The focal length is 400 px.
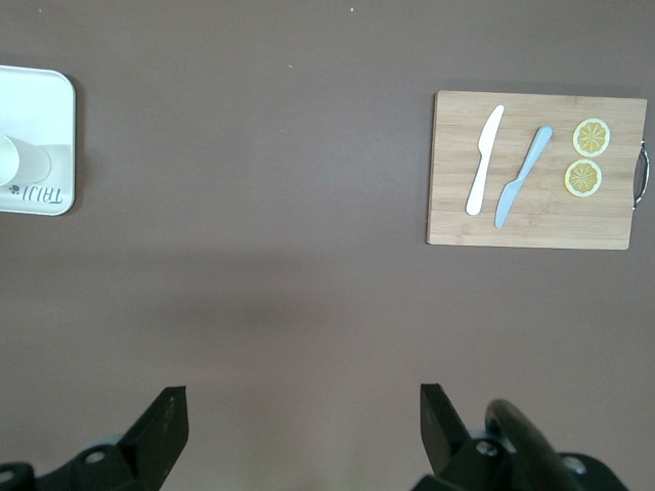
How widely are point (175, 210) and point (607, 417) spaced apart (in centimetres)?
82.1

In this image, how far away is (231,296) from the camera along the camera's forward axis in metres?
0.652

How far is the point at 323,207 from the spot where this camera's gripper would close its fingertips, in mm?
488

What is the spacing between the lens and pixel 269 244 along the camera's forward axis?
0.642m

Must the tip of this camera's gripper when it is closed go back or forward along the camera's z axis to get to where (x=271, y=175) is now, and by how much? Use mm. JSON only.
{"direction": "forward", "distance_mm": 465}

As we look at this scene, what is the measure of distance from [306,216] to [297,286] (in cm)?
11.7

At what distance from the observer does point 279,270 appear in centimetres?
64.8

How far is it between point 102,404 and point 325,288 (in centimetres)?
43.2

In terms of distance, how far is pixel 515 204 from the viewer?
24.93 inches

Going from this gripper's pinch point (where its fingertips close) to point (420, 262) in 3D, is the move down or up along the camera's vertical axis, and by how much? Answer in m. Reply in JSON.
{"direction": "up", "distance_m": 0.035}

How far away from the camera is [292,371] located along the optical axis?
2.197ft

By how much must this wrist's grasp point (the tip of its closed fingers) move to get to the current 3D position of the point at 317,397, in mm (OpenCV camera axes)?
(-10, 197, 512)

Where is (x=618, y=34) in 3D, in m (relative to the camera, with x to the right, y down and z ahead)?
(0.448, -0.331, 0.611)

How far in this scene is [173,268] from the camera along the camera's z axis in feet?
2.114

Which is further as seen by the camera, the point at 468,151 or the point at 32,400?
the point at 32,400

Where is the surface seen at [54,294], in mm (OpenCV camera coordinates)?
(-454, 77, 646)

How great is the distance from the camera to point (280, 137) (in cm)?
62.2

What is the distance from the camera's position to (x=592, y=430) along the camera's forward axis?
69.3 centimetres

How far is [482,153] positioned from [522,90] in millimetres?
118

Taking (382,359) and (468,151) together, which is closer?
(468,151)

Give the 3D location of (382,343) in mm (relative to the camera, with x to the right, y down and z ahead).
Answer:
(88, 162, 666)

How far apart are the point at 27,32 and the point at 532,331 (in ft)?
3.057

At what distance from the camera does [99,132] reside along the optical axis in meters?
0.615

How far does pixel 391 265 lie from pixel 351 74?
0.308 metres
